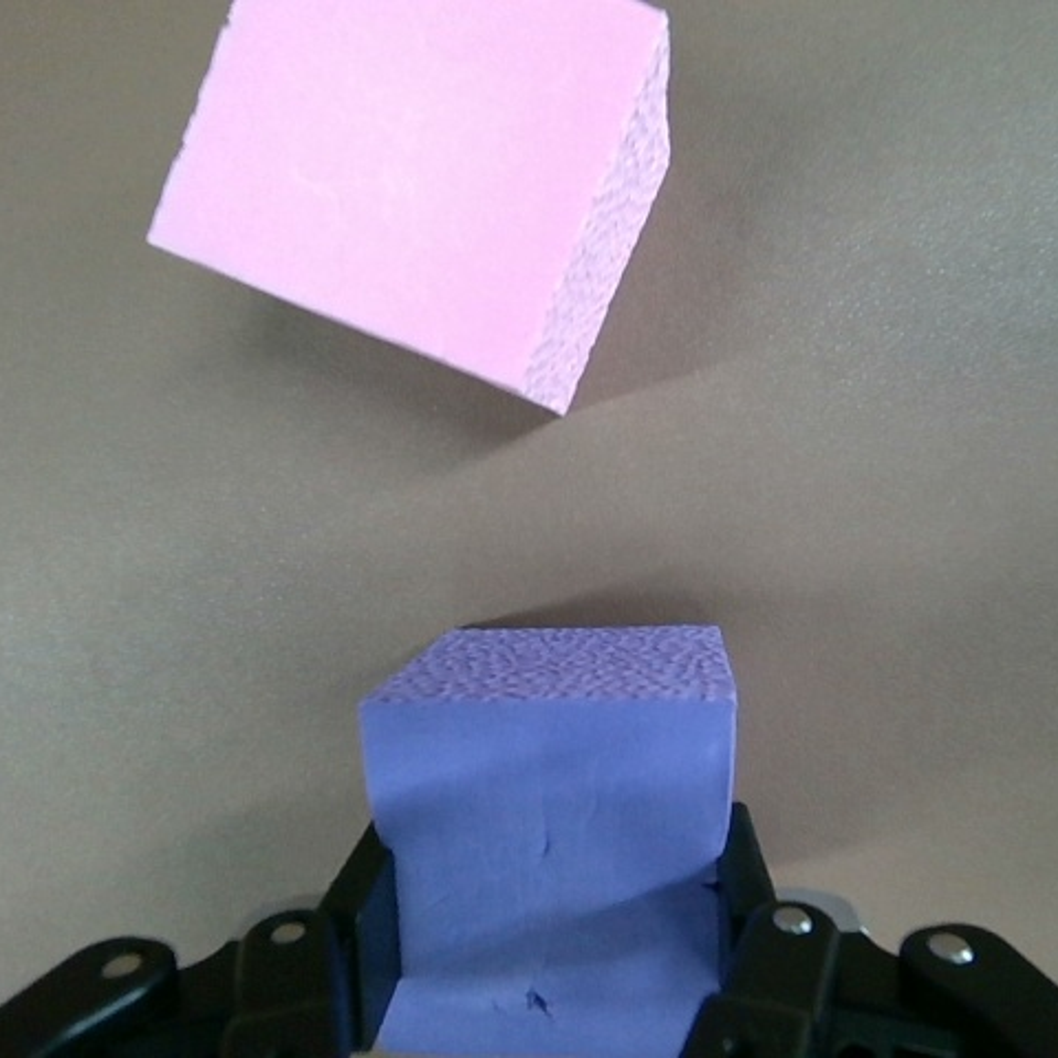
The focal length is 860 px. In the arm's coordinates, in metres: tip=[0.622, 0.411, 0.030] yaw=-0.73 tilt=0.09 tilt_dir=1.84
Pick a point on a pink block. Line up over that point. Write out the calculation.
Pink block: pixel (433, 175)
Going straight down, the gripper lands at: (561, 843)
Gap right in the picture ≈ -0.013 m
Gap up in the picture ≈ 0.115 m
Picture right, in the arm's axes = (cos(yaw), sin(yaw)) = (cos(-0.73), sin(-0.73)) = (0.745, -0.667)
Picture up, in the arm's axes = (-sin(yaw), cos(yaw)) = (0.667, 0.745)
Move = gap right × picture right + gap up × picture up = -0.013 × (0.745, -0.667) + 0.115 × (0.667, 0.745) = (0.067, 0.094) m
New position = tip + move = (0.622, 0.411) + (0.067, 0.094) = (0.689, 0.505) m
Distance to move = √(0.067² + 0.094²) = 0.115 m
Already lined up (within 0.02 m)? 0.115 ≥ 0.02, so no
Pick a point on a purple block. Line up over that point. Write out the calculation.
Purple block: pixel (552, 776)
Going straight down, the gripper lands at: (561, 843)
Gap right in the picture ≈ 0.003 m
Gap up in the picture ≈ 0.024 m
Picture right, in the arm's axes = (cos(yaw), sin(yaw)) = (cos(-0.73), sin(-0.73)) = (0.745, -0.667)
Picture up, in the arm's axes = (-sin(yaw), cos(yaw)) = (0.667, 0.745)
Move = gap right × picture right + gap up × picture up = 0.003 × (0.745, -0.667) + 0.024 × (0.667, 0.745) = (0.018, 0.016) m
New position = tip + move = (0.622, 0.411) + (0.018, 0.016) = (0.640, 0.427) m
Distance to move = √(0.018² + 0.016²) = 0.024 m
Already lined up (within 0.02 m)? 0.024 ≥ 0.02, so no
